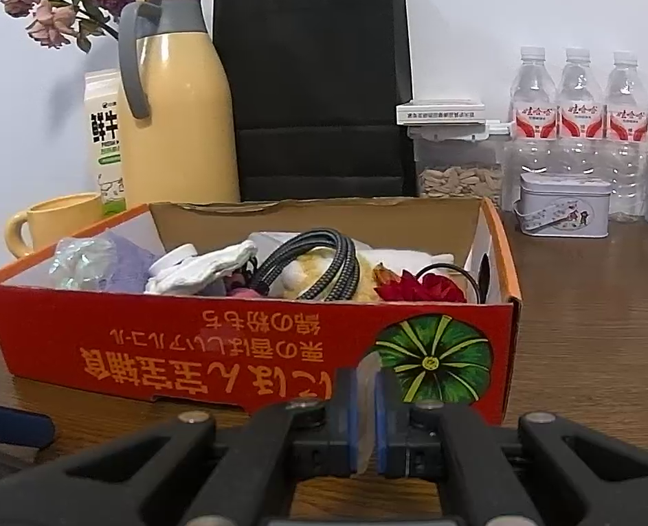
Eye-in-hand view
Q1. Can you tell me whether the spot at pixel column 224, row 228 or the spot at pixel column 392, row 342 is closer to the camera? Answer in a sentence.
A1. In the comparison between the spot at pixel column 224, row 228 and the spot at pixel column 392, row 342, the closer to the camera is the spot at pixel column 392, row 342.

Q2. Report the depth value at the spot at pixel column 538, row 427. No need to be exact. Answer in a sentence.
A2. The distance between the lens and the spot at pixel column 538, row 427 is 3 inches.

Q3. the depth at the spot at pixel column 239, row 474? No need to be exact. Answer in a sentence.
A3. From the viewpoint of this photo, the spot at pixel column 239, row 474 is 3 inches away.

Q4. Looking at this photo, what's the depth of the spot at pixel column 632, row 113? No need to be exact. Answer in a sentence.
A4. The spot at pixel column 632, row 113 appears at a camera distance of 21 inches.

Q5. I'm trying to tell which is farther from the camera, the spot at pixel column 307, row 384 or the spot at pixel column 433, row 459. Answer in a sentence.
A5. Comparing the spot at pixel column 433, row 459 and the spot at pixel column 307, row 384, the more distant object is the spot at pixel column 307, row 384.

